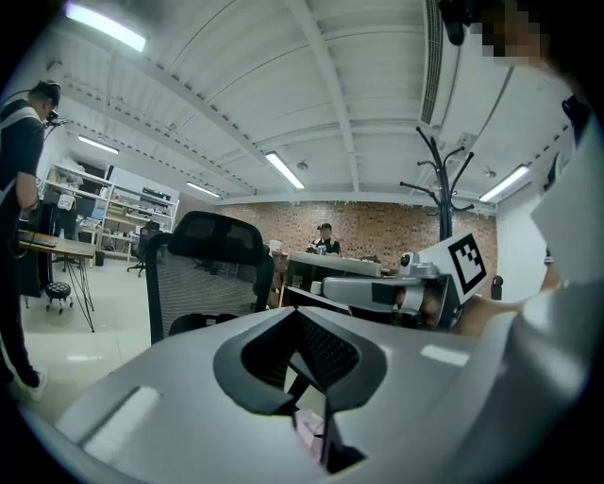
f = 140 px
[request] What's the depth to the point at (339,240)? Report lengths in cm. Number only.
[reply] 307.9
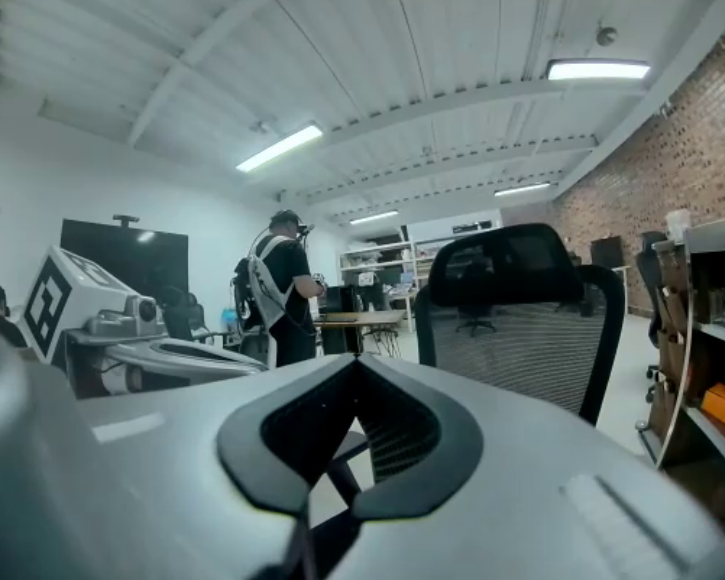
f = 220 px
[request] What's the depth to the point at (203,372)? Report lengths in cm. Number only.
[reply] 10.9
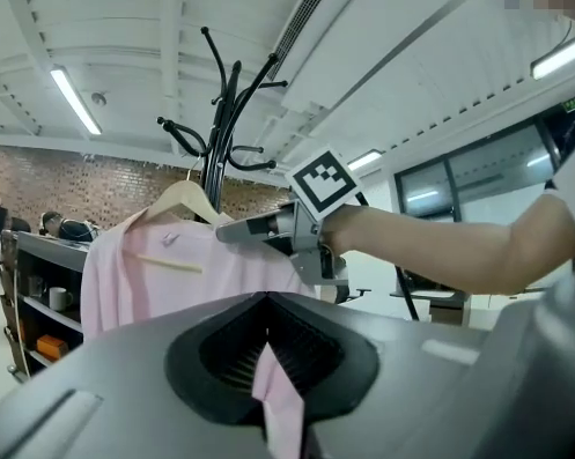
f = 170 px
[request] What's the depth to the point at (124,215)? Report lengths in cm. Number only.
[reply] 197.6
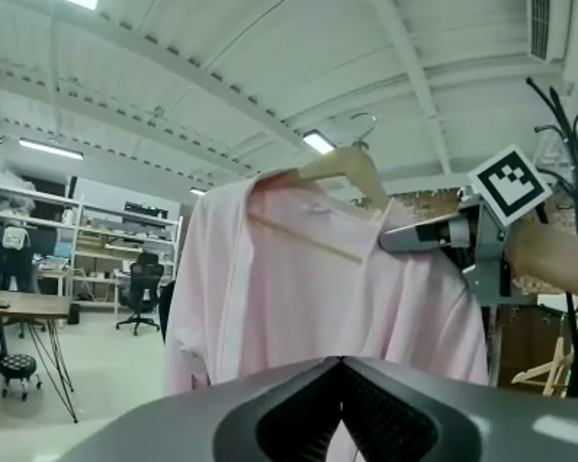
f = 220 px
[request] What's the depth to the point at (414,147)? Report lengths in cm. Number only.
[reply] 260.4
